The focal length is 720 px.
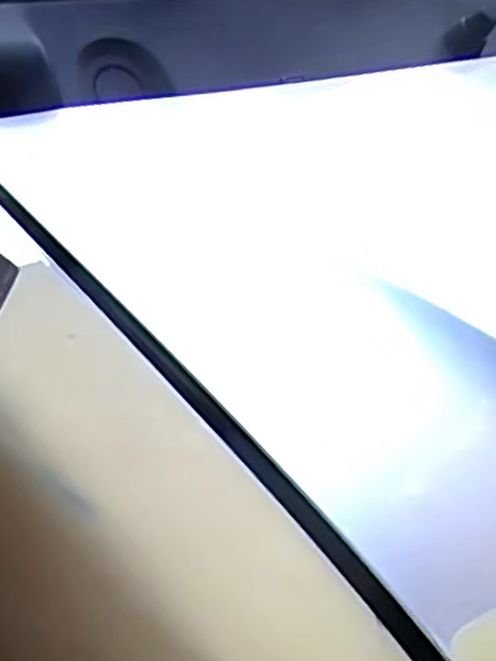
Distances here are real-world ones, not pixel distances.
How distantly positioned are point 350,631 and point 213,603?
0.139 feet

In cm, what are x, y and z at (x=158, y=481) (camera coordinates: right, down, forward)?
(-2.9, 4.9, 22.9)

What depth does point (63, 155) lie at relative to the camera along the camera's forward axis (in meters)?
0.391

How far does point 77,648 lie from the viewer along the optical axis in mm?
224

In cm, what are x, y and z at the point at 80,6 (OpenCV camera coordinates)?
(-9.4, -17.9, 39.7)

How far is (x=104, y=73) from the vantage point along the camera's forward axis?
1.301 ft

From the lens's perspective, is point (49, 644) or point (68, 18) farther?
point (68, 18)

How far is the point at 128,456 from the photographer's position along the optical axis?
9.12 inches

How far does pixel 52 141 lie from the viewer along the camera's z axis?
0.372 metres

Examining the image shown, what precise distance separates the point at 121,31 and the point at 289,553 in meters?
0.303

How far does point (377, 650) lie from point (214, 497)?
0.067 m

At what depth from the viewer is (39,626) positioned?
0.750 ft

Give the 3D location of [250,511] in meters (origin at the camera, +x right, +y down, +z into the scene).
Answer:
(0.000, 0.059, 0.231)

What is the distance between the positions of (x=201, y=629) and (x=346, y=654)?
44 millimetres

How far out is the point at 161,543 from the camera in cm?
22.0

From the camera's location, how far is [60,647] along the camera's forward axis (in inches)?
8.90

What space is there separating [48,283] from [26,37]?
142 millimetres

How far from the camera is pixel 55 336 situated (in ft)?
0.841

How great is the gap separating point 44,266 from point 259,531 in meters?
0.133
